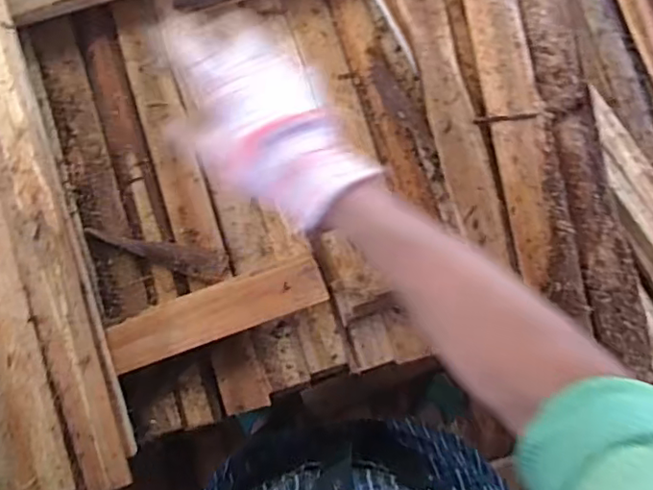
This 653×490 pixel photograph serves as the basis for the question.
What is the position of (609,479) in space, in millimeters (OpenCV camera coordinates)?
(131, 110, 301)

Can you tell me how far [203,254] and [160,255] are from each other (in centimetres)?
3.9

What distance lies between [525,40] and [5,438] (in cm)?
54.0

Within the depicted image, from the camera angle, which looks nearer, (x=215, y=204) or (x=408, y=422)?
(x=215, y=204)

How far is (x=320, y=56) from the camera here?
1.910 feet

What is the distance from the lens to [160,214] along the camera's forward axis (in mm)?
549

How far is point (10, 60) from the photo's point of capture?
0.482 meters

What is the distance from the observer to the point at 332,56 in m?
0.585

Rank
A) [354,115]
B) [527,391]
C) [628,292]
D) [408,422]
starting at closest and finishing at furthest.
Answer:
[527,391] < [628,292] < [354,115] < [408,422]

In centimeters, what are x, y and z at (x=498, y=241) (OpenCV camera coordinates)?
(14.4, -0.3, 52.5)

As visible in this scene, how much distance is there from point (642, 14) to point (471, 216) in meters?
0.257

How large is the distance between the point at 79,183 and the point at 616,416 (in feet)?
1.517

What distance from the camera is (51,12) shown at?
52.4cm

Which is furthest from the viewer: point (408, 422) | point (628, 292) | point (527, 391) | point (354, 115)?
point (408, 422)

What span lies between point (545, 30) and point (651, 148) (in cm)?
17.8

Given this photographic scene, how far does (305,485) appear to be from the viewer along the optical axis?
52.1 centimetres

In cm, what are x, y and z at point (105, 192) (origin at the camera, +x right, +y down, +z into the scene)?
(-21.1, -5.0, 54.2)

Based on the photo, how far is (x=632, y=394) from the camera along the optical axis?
1.107 ft

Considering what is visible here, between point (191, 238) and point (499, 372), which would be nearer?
point (499, 372)

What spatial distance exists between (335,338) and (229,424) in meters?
0.944

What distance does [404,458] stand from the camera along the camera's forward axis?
0.668 metres

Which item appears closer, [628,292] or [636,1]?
[628,292]
